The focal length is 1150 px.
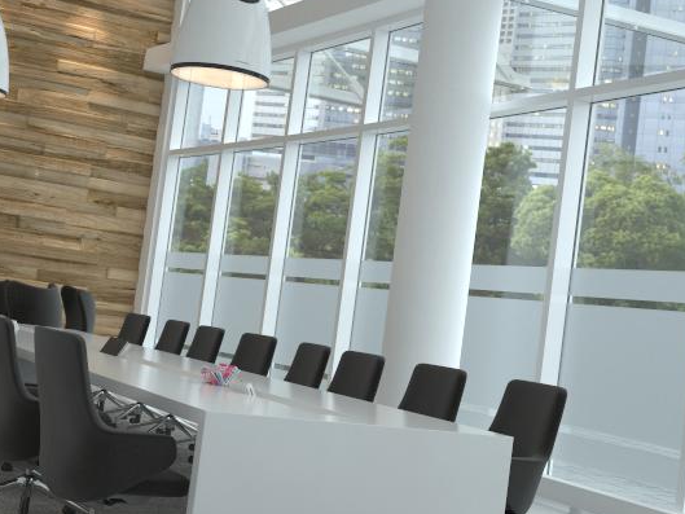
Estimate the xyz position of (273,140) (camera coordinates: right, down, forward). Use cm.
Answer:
(-81, -137, 1351)

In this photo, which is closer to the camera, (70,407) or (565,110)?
(70,407)

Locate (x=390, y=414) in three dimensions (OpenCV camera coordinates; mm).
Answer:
(224, 748, 5468)

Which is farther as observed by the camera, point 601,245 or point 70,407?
point 601,245

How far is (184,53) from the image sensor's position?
953 centimetres

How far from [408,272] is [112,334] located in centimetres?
732

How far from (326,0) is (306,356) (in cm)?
538

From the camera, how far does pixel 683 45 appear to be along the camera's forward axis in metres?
8.46

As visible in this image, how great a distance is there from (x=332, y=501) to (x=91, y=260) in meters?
11.5

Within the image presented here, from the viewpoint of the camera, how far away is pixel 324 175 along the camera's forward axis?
12.8 m

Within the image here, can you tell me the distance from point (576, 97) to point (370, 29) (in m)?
3.47

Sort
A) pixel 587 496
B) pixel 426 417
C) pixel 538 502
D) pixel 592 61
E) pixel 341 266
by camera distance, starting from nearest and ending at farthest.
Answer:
pixel 426 417 → pixel 587 496 → pixel 538 502 → pixel 592 61 → pixel 341 266

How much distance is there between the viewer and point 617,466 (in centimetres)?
845

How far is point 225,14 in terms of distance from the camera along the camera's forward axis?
9.51 meters

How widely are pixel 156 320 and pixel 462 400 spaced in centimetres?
671

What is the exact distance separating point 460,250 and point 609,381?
5.48 feet

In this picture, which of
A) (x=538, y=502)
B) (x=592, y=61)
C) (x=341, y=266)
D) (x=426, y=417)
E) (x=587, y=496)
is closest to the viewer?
(x=426, y=417)

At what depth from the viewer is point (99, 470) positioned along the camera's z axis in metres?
4.36

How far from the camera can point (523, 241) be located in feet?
32.0

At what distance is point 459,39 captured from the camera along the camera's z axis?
31.5 feet

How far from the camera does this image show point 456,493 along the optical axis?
500 cm

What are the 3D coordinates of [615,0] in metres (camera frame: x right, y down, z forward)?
(2.13, -2.01, 9.18)

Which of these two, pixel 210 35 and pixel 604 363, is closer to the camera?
pixel 604 363
